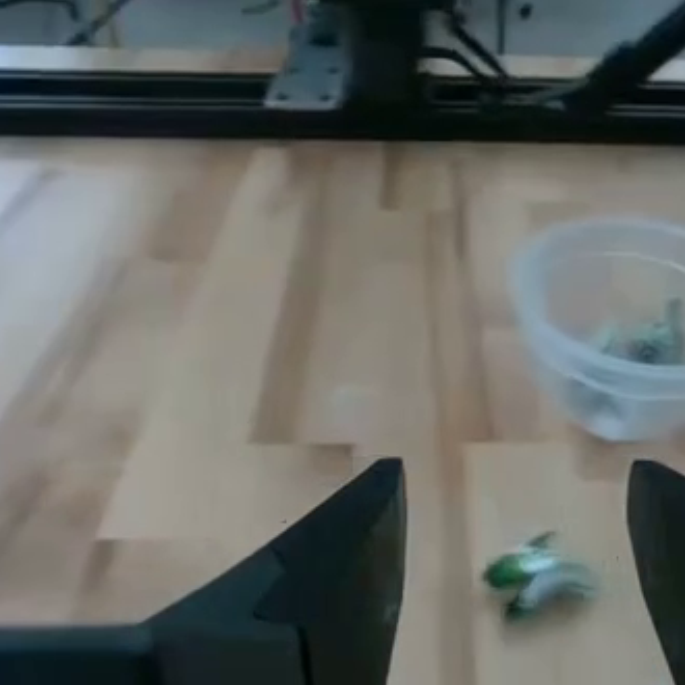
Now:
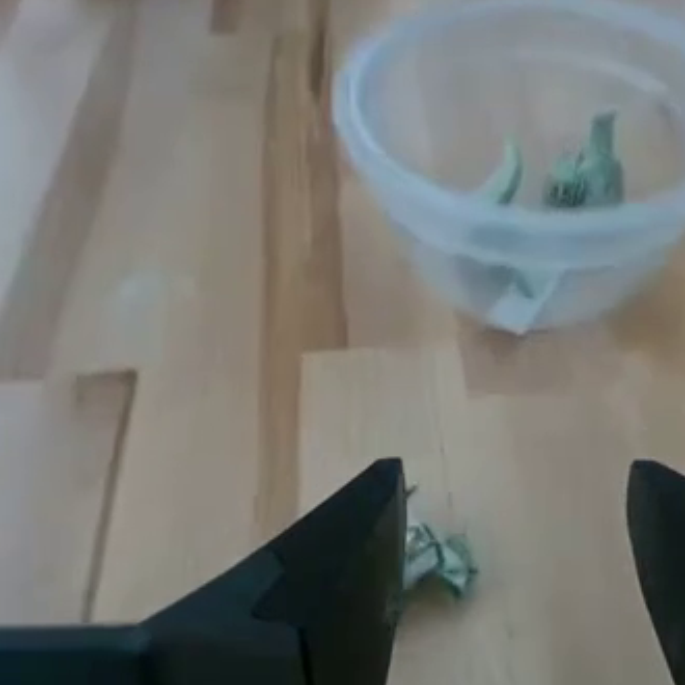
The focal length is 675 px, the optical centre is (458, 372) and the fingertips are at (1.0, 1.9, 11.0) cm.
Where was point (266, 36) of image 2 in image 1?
[421, 214]
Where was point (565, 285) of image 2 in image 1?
[644, 412]
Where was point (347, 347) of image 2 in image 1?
[494, 441]
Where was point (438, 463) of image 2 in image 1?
[560, 523]
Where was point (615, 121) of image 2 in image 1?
[682, 305]
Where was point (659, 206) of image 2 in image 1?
out of view
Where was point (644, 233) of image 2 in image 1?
out of view
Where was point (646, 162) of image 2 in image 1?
out of view
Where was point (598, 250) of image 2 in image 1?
[670, 390]
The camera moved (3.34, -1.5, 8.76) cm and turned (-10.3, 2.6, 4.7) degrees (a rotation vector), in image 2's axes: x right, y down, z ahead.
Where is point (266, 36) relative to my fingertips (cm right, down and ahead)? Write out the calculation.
In image 1: (421, 214)
Lens distortion: small
With the camera's turn undone = (421, 214) rotated by (10.3, -2.6, -4.7) degrees = (368, 83)
Shift in x = 368 - 266 = 102 px
Pixels from centre = 368 - 458 = -90 px
Depth = (focal length · move right - pixels from centre · move ahead) / shift = (675 · 3.34 - (-90) · 8.76) / 102 = (2254.5 - (-788.4)) / 102 = 3042.9 / 102 = 29.8 cm
Right of the camera ≈ -8.6 cm
Down from the camera ≈ -15.0 cm
Offset = (right, down, depth) - fingertips = (-8.6, -15.0, 29.8) - (1.0, 1.9, 11.0) = (-9.6, -16.9, 18.8) cm
Would the fingertips close on that exact spot? no
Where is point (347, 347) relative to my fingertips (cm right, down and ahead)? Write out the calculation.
In image 1: (494, 441)
Lens distortion: small
With the camera's turn undone = (494, 441) rotated by (10.3, -2.6, -4.7) degrees = (464, 317)
Shift in x = 464 - 347 = 117 px
Pixels from centre = 464 - 458 = 6 px
Depth = (focal length · move right - pixels from centre · move ahead) / shift = (675 · 3.34 - 6 · 8.76) / 117 = (2254.5 - 52.56) / 117 = 2201.94 / 117 = 18.8 cm
Right of the camera = (x - centre x) · depth / focal length = (347 - 458) · 18.8 / 675 = -3.1 cm
Down from the camera = (y - centre y) · depth / focal length = (347 - 372) · 18.8 / 675 = -0.7 cm
Offset = (right, down, depth) - fingertips = (-3.1, -0.7, 18.8) - (1.0, 1.9, 11.0) = (-4.1, -2.6, 7.8) cm
Would the fingertips close on that exact spot? no
